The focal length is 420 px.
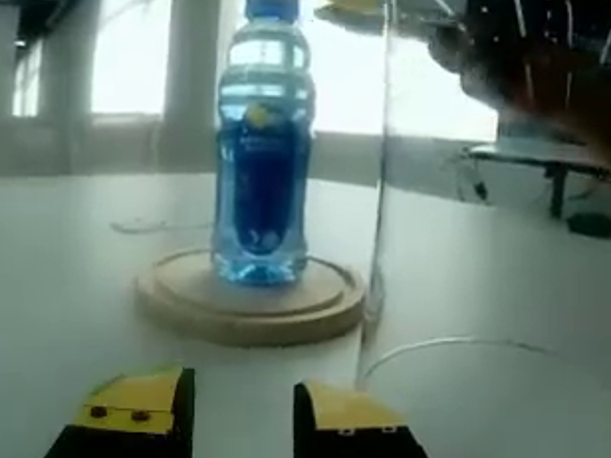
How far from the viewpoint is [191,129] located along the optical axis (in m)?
2.452

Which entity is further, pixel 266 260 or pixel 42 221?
pixel 42 221

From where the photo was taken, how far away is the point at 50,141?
0.960 meters

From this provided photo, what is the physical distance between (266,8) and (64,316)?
24.4 cm

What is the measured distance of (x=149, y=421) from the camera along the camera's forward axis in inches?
3.26

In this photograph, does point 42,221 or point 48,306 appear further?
point 42,221

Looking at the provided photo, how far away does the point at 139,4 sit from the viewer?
9.573 feet

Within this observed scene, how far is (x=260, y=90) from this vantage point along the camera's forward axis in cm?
25.8

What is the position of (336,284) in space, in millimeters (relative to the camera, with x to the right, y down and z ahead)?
(23, 41, 311)

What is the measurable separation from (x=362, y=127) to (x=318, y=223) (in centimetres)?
115.3

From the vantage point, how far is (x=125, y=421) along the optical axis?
0.081 m

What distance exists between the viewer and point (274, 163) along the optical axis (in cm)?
27.3

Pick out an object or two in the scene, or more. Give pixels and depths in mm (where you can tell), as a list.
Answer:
- clear glass dome cover (538, 131)
- Mizone bottle (262, 141): 266 mm

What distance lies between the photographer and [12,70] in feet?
12.815

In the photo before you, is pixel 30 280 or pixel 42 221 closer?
pixel 30 280

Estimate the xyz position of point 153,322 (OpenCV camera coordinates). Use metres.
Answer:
(-0.095, 0.061, 0.251)

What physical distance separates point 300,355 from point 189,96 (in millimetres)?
2503

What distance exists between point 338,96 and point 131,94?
1988 millimetres
